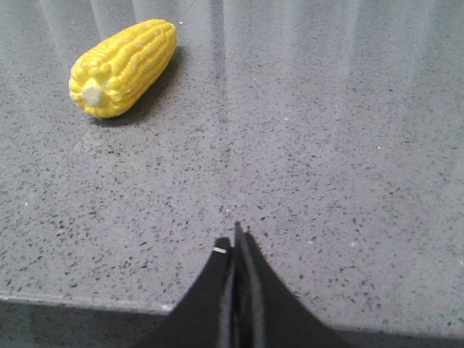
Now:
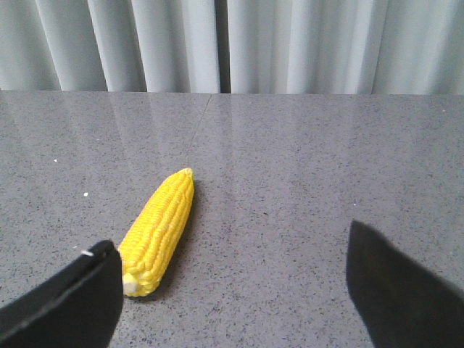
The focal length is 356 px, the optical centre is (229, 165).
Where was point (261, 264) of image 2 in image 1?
[254, 99]
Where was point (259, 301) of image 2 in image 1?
[250, 123]
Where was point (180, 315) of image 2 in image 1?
[156, 135]
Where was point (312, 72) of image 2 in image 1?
out of view
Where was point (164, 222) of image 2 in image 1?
[137, 41]
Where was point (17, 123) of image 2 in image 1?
out of view
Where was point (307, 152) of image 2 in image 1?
[307, 25]
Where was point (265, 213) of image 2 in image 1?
[259, 65]
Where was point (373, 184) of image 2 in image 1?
[382, 43]
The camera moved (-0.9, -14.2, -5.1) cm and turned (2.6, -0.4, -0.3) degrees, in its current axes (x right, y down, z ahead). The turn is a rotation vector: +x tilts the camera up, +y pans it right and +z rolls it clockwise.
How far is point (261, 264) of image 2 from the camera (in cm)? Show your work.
Same point in image 1: (254, 99)
Lens distortion: small
Without the rotation = (254, 99) rotated by (-2.6, 0.4, 0.3) degrees = (257, 116)
Shift in y = 116 - 264 = -148 px
Pixels from centre = 116 - 165 = -49 px
Depth = (focal length · move down - pixels from centre · move ahead) / shift = (356 · (-14.2) - (-49) · (-5.1)) / (-148) = (-5055.2 - 249.9) / (-148) = -5305.1 / (-148) = 35.8 cm
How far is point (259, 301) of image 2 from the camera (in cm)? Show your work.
Same point in image 1: (250, 123)
Lens distortion: small
Without the rotation = (250, 123) rotated by (-2.6, 0.4, 0.3) degrees = (253, 139)
Shift in y = 139 - 301 = -162 px
Pixels from centre = 139 - 165 = -26 px
Depth = (focal length · move down - pixels from centre · move ahead) / shift = (356 · (-14.2) - (-26) · (-5.1)) / (-162) = (-5055.2 - 132.6) / (-162) = -5187.8 / (-162) = 32.0 cm
